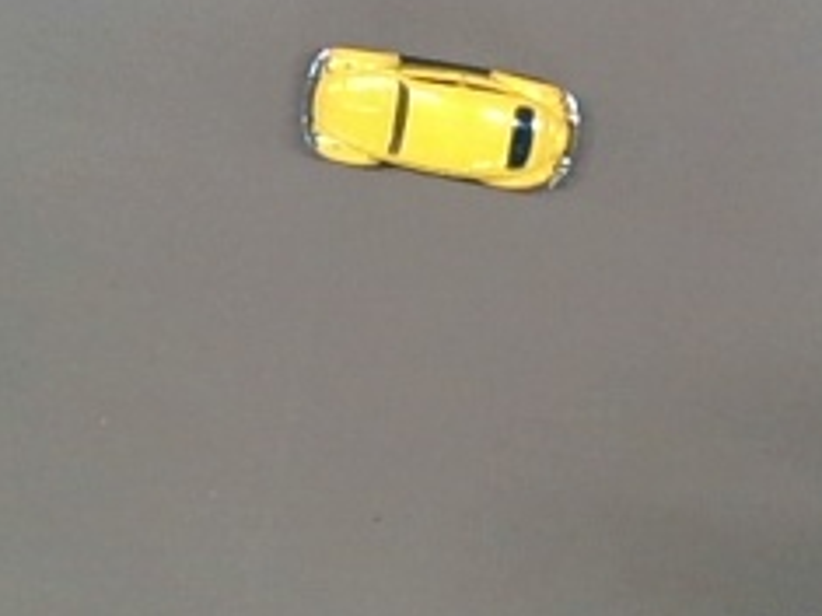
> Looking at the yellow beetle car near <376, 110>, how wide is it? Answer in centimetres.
4.6cm
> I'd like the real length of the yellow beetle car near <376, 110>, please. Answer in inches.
4.4in
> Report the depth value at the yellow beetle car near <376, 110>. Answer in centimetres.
54.3cm
